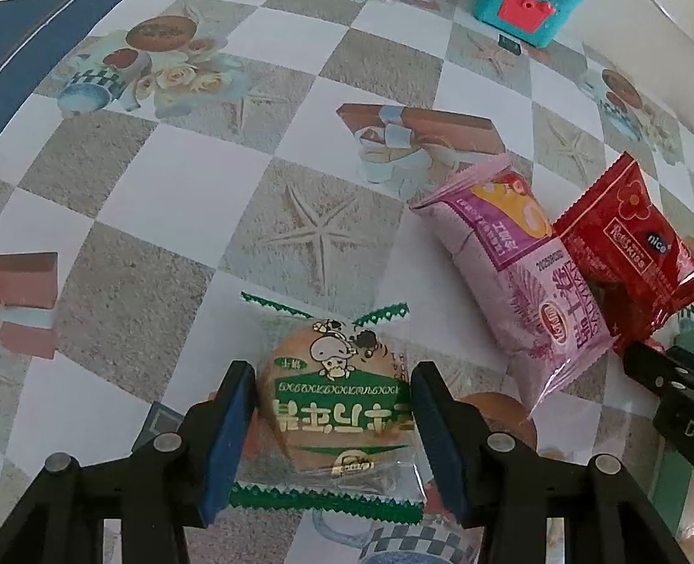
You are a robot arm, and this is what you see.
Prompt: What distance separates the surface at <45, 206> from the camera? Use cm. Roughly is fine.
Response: 14

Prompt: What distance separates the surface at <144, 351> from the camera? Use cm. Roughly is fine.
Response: 14

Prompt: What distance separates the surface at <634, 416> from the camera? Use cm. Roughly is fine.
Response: 16

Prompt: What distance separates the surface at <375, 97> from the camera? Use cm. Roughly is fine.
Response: 19

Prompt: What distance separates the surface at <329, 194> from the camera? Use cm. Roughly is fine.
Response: 17

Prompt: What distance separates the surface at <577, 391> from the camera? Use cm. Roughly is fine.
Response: 16

